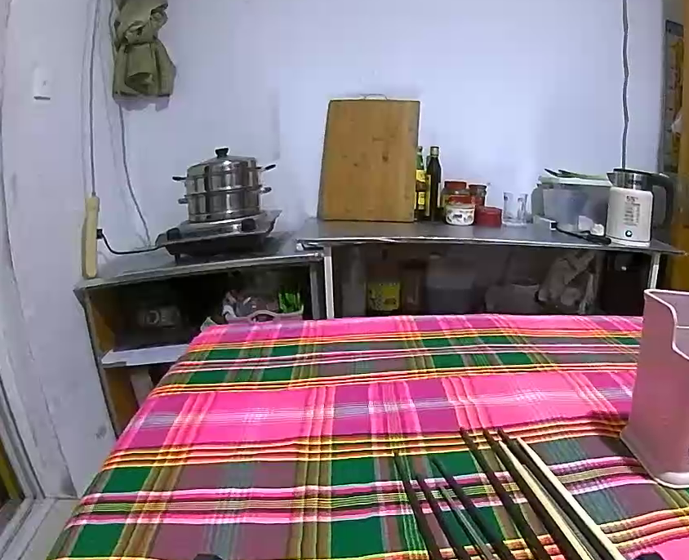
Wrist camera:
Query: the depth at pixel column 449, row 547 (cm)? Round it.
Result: 28
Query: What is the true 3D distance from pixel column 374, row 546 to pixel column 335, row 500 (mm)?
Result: 56
